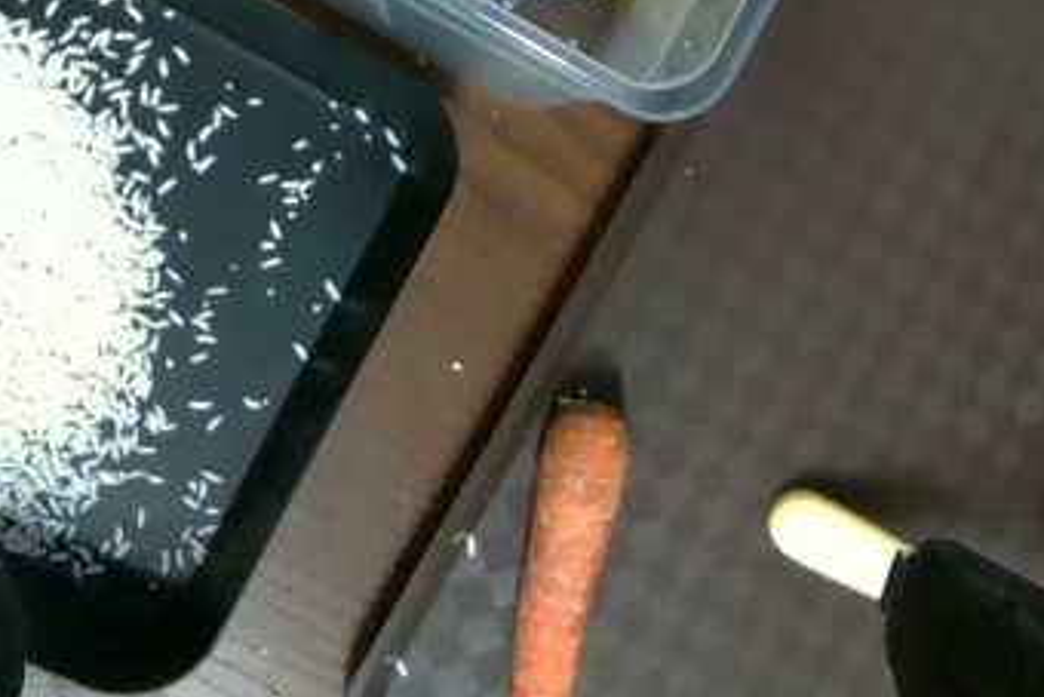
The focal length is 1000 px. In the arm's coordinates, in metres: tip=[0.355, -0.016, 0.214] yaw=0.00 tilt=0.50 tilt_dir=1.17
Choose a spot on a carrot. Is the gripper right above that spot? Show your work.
Carrot: pixel (584, 449)
Going straight down, the gripper lands at: (294, 354)
Offset right in the picture ≈ 0.086 m
Offset up in the picture ≈ -0.027 m
Picture right, in the arm's axes = (cos(yaw), sin(yaw)) = (cos(0.00), sin(0.00)) = (1.000, 0.000)
Picture up, in the arm's axes = (-sin(yaw), cos(yaw)) = (0.000, 1.000)
Move = offset right * picture right + offset up * picture up = 0.086 * (1.000, 0.000) + (-0.027) * (0.000, 1.000) = (0.086, -0.027) m
Target = tip + move = (0.355, -0.016) + (0.086, -0.027) = (0.441, -0.043) m
Length of the move = sqrt(0.086^2 + (-0.027)^2) = 0.090 m
Lined up (within 0.02 m)? 0.090 >= 0.02, so no
